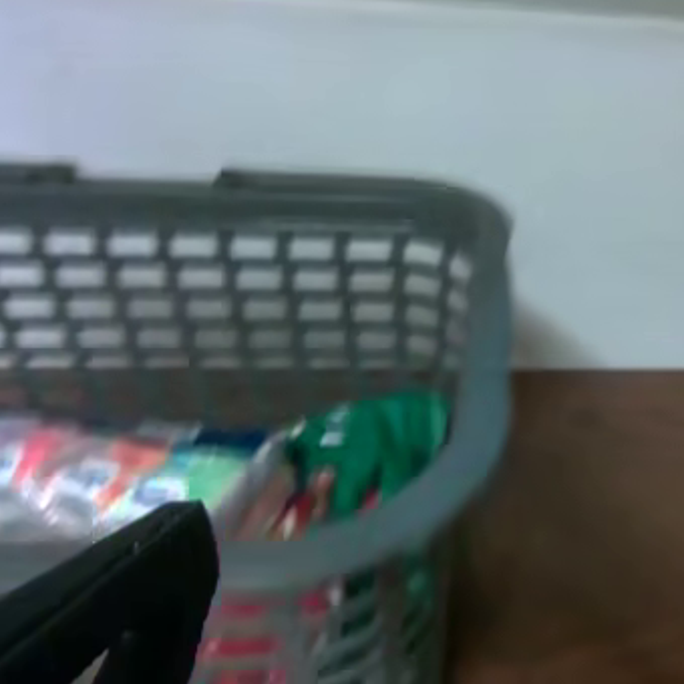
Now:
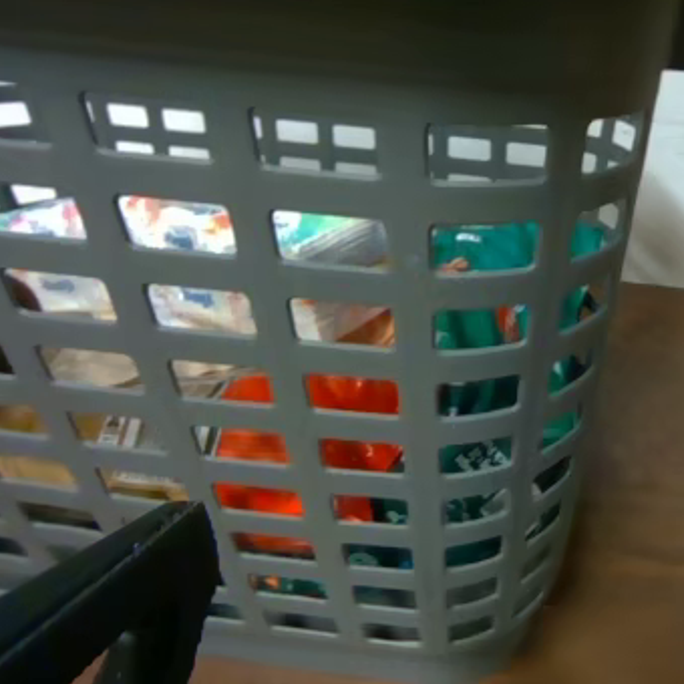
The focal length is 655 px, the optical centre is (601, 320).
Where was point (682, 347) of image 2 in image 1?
[533, 438]
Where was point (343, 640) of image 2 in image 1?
out of view
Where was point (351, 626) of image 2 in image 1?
out of view
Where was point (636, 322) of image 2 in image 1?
hidden
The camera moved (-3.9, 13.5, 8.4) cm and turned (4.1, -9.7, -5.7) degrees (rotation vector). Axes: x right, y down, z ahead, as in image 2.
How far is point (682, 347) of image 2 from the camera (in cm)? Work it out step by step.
Match in image 1: (533, 438)
Lens distortion: small
Without the rotation = (533, 438) rotated by (-4.1, 9.7, 5.7) degrees = (630, 485)
Parallax in y = 485 - 347 = 138 px
Pixels from centre = 485 - 320 = 165 px
Depth = (focal length * move down - pixels from centre * move ahead) / parallax = (655 * 13.5 - 165 * 8.4) / 138 = (8842.5 - 1386) / 138 = 7456.5 / 138 = 54.0 cm
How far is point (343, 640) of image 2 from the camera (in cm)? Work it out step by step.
Match in image 1: out of view, so can't triangulate
Depth ≈ 24.8 cm
